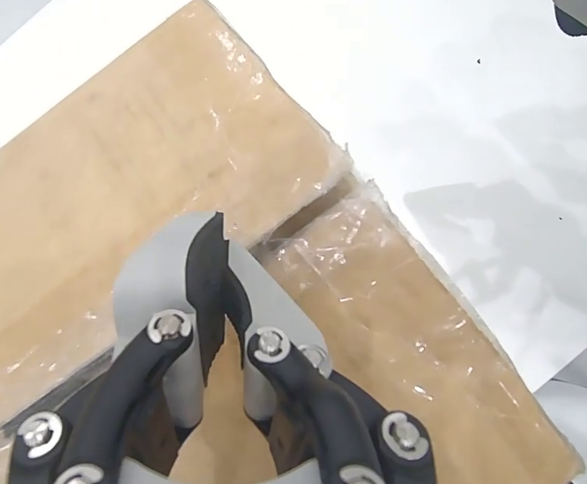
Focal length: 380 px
1. Check whether point [265, 338] lies at a greater depth than point [387, 345].
no
2. What's the camera's distance to point [456, 39]? Answer in cm.
34.6
3. Estimate how far from the lens point [480, 307] is. Answer in cm.
29.8
4. Depth estimate for point [476, 254], please. Answer in cm.
30.7
5. Between point [480, 307] and point [265, 338], how far is it? Answer in cm.
25.6
6. How far away does point [407, 476] sit from the point where this was shot? Answer in cm.
7.1
7. From this vantage point, how far off is point [225, 177]? Answer in cm.
14.6
8. Distance from point [476, 254] to point [387, 345]? Answer in cm.
20.4
